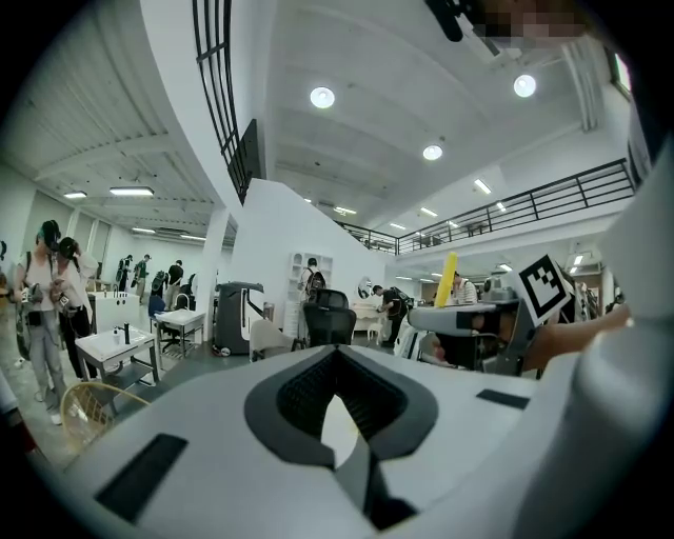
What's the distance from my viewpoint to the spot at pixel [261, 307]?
7.6 ft
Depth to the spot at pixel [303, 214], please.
12.6 ft
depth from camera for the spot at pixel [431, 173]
16.8 ft
